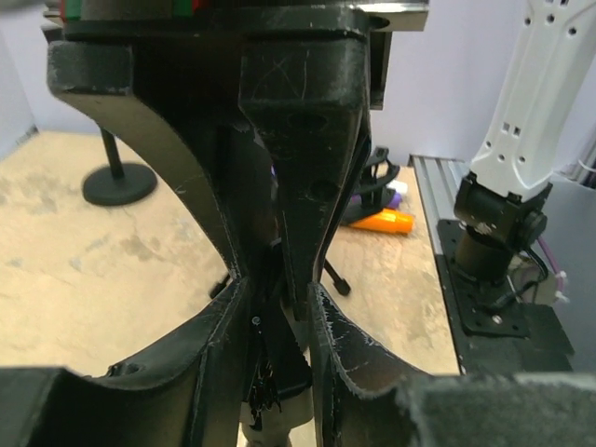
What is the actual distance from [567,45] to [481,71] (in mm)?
334

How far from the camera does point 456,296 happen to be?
468 millimetres

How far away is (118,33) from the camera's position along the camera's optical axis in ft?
0.28

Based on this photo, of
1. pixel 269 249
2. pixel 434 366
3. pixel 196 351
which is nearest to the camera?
pixel 196 351

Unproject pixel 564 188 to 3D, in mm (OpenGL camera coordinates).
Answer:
(456, 60, -676)

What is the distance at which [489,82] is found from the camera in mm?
645

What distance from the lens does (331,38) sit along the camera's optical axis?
7.8 centimetres

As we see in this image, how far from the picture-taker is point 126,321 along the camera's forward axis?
429 mm

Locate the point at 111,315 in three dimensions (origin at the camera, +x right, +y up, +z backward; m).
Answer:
(-0.204, -0.100, -0.434)

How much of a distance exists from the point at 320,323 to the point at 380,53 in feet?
0.24

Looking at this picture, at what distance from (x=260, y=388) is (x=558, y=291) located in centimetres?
48.3

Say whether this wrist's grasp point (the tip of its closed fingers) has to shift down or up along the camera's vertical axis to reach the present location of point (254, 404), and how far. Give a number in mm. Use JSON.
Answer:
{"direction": "down", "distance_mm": 33}

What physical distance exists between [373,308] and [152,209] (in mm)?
345

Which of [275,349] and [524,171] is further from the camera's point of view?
[524,171]

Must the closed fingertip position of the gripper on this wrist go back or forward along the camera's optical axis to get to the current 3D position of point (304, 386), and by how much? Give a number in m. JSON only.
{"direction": "back", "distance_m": 0.023}

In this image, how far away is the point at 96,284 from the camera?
1.537ft

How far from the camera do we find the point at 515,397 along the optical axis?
3.2 centimetres

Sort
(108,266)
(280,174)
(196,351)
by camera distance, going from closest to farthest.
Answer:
(196,351) < (280,174) < (108,266)

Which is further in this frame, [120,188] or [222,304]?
[120,188]

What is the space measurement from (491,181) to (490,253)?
0.09 meters

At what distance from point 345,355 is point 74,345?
1.349 ft

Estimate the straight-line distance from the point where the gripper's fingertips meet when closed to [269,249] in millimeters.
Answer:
19

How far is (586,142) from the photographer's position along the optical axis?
0.68 m

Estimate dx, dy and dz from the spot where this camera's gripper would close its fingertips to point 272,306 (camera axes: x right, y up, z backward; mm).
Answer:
(-2, -5, 0)

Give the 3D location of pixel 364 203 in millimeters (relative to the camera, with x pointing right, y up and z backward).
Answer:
(52, 16, -314)

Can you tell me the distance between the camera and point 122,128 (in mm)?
101

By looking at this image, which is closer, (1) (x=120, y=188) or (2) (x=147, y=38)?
(2) (x=147, y=38)
